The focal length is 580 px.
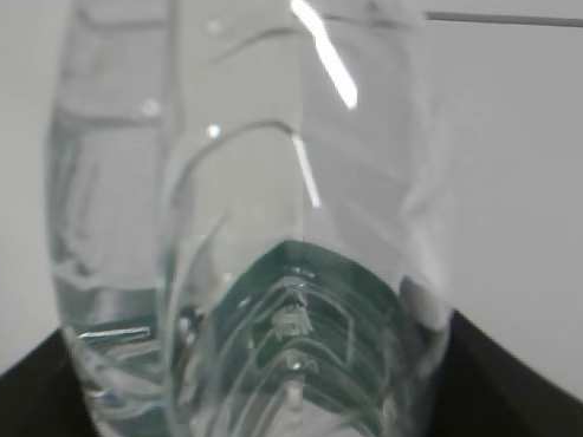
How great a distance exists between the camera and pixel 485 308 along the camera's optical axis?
35.1 centimetres

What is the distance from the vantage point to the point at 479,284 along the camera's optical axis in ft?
1.160

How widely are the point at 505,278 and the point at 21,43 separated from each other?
0.292 metres

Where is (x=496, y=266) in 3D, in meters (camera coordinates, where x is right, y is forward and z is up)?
(0.122, 0.356, -0.028)

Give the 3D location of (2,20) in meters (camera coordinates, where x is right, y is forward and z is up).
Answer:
(-0.127, 0.248, 0.087)

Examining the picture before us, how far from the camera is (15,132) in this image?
0.267 metres

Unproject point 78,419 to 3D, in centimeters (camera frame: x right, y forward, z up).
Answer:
(-3.3, 9.0, -3.1)

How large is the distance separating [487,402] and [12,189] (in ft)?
0.817

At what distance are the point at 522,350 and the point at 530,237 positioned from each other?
66 millimetres

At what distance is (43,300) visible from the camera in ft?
0.993

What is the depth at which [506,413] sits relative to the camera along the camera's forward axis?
7.6 centimetres

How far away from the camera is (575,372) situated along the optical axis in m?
0.343

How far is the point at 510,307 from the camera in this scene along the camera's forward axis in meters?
0.351

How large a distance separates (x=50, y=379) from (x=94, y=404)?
0.64 inches

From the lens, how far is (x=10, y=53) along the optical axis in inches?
10.07

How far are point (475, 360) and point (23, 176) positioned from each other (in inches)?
9.73

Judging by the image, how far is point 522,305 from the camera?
1.149 ft

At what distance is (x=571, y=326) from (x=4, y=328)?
1.004 feet
